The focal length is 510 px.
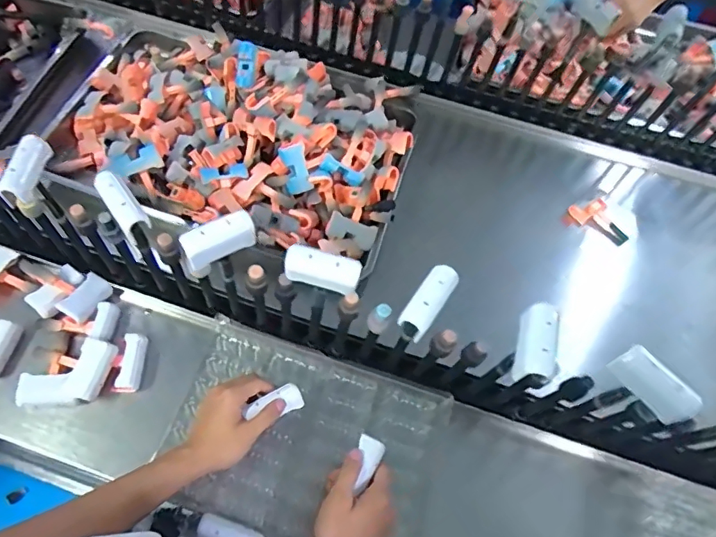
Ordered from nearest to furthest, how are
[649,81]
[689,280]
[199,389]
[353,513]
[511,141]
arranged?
[353,513]
[199,389]
[649,81]
[511,141]
[689,280]

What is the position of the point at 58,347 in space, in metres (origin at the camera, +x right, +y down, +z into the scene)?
(-0.420, 0.111, 0.679)

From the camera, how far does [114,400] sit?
26.58 inches

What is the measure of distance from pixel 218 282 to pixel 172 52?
529mm

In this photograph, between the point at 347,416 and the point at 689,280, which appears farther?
the point at 689,280

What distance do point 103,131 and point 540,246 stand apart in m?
0.828

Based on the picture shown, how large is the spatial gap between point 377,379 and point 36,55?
0.961 metres

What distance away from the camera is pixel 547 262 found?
956mm

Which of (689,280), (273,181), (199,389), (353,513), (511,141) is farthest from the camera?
(689,280)

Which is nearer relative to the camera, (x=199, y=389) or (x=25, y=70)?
(x=199, y=389)

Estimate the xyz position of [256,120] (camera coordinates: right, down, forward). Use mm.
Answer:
(-165, -239, 808)

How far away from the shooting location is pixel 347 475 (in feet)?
1.846

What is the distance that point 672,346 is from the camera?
126.9 centimetres

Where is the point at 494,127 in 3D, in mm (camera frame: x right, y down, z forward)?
(288, -299, 1099)

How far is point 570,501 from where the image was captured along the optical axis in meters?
0.700

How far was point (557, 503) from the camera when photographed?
2.298 ft

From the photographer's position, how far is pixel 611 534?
68.2 cm

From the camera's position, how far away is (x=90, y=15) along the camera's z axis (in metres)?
1.019

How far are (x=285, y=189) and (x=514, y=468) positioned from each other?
0.529 metres

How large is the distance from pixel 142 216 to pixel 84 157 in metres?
0.422

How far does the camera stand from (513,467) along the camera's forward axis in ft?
2.366

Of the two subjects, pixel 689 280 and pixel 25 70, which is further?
pixel 689 280

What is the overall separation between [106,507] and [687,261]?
1.266 meters
